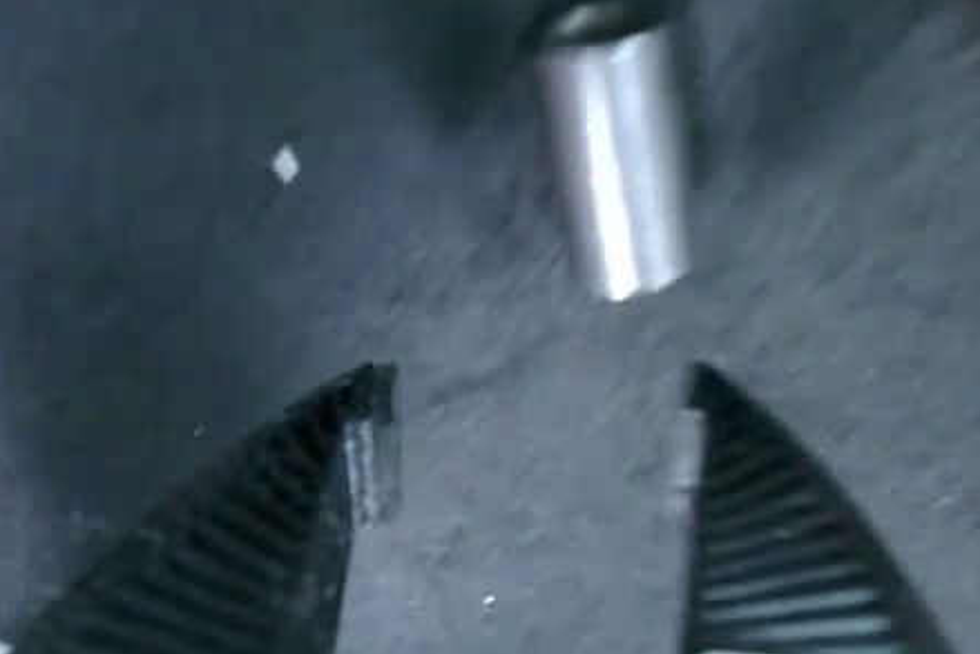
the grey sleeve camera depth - 12.4 cm
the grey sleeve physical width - 1.7 cm
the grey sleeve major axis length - 3.8 cm
